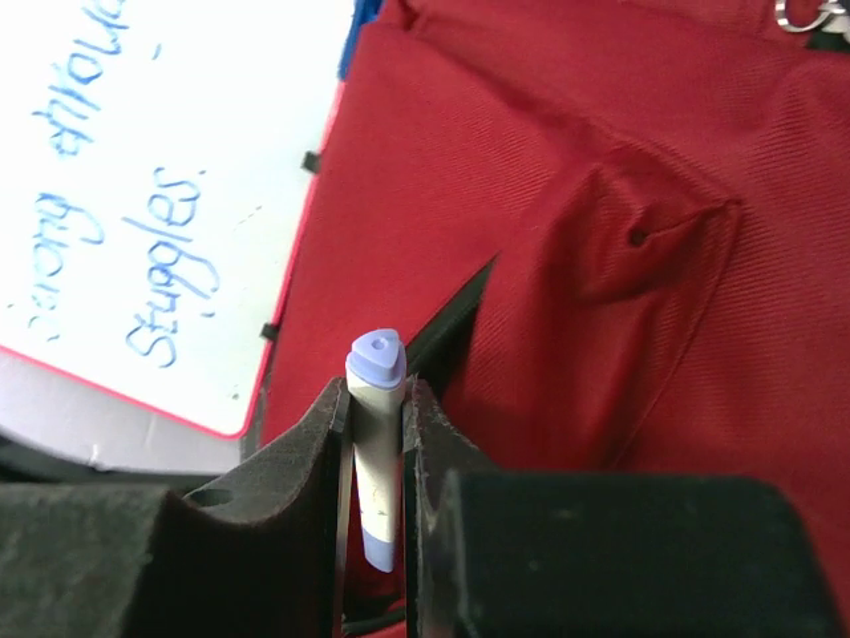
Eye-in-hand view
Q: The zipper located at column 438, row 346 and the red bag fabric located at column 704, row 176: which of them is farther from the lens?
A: the zipper
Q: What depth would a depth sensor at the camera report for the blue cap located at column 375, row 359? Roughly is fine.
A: about 13 cm
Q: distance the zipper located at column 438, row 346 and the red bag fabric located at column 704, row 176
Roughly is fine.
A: about 8 cm
